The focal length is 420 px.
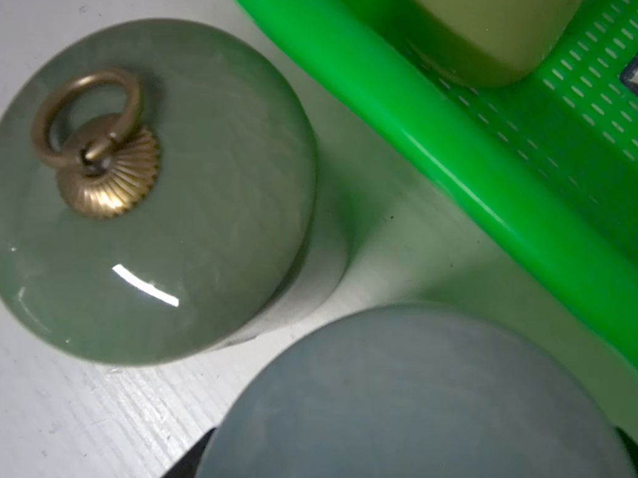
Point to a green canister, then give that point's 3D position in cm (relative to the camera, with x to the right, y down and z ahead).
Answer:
(144, 203), at (-3.6, -0.7, 10.0)

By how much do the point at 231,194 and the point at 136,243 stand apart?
0.021m

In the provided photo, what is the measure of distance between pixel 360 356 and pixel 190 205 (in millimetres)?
50

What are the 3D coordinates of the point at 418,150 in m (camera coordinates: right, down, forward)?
(0.021, -0.017, 0.084)

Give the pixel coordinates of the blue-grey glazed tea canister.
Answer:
(420, 422)

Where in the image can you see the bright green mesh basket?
(555, 241)

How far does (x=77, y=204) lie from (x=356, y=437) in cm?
7.4

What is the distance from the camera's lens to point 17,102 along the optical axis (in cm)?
11.7

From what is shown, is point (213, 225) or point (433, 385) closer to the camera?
point (433, 385)

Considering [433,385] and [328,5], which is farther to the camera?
[328,5]

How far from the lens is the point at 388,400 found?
6.9cm

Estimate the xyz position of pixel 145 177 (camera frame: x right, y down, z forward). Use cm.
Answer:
(-3.6, -1.3, 9.9)

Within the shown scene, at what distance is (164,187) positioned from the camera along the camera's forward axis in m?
0.100

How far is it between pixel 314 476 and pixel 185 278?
0.160 feet

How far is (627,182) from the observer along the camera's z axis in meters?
0.159

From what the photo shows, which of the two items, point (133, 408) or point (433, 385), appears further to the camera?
point (133, 408)

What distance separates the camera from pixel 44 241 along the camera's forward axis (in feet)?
0.341

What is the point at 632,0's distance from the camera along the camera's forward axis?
16.8 centimetres

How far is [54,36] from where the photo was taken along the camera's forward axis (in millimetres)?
225

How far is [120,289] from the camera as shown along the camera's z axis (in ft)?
0.330
